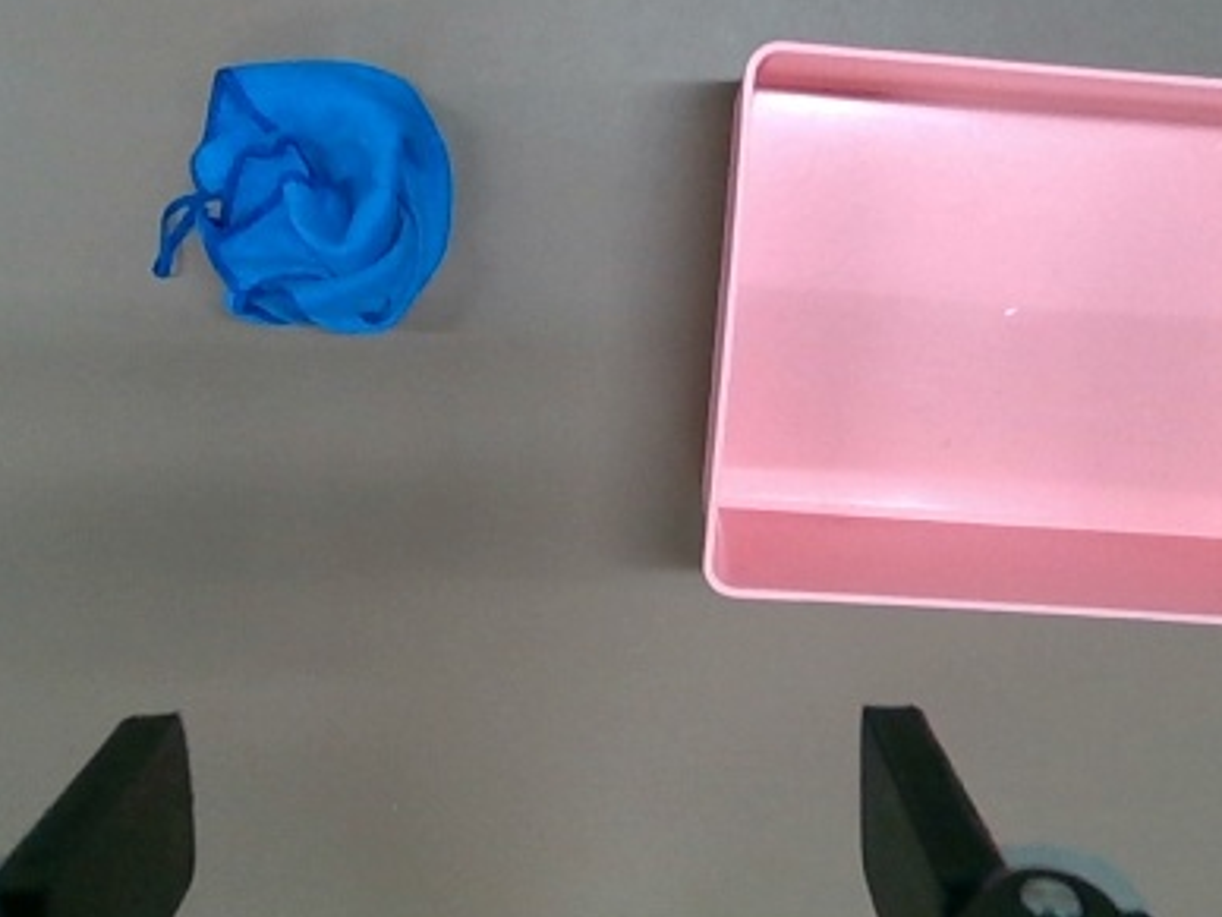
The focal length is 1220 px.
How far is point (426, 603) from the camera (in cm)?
64.5
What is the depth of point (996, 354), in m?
0.631
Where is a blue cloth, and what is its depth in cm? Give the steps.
Location: (322, 165)
Edge pixels: (290, 323), (333, 62)
Size in the image = sqrt((333 - 290)^2 + (323 - 62)^2) = 265 px
Actual size ≈ 12.9 cm
Depth = focal length * actual size / size in the image = 1220 * 12.9 / 265 = 59.4 cm
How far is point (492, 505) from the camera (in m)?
0.639
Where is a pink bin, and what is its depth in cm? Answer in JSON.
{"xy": [1084, 338], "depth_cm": 63.0}
